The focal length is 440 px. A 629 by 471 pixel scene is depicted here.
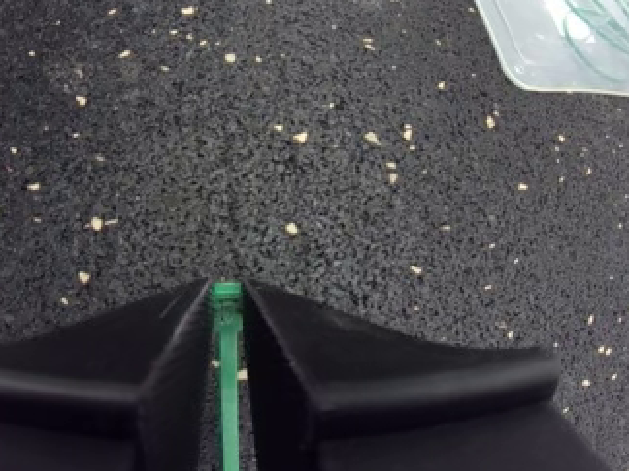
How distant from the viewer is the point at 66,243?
0.153m

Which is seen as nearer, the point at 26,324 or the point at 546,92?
the point at 26,324

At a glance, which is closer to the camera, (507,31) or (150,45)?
(150,45)

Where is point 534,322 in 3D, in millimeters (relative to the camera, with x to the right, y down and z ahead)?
(105, 44, 189)

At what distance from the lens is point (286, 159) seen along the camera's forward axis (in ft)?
0.590

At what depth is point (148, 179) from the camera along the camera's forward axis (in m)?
0.166

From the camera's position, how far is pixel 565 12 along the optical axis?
24.8 cm

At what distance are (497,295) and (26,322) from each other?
0.647 ft

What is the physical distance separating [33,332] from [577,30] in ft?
1.180

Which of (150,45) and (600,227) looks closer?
(150,45)

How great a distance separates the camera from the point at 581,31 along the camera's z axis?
0.247 metres

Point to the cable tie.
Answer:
[226,425]

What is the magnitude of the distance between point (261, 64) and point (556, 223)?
0.548 ft

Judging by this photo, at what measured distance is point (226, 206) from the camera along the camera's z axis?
0.558 feet

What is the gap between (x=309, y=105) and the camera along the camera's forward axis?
18.8 cm

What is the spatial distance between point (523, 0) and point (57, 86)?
0.283m

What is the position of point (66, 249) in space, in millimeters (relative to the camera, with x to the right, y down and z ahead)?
(-95, 8, 152)

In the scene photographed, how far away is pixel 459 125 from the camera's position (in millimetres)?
203
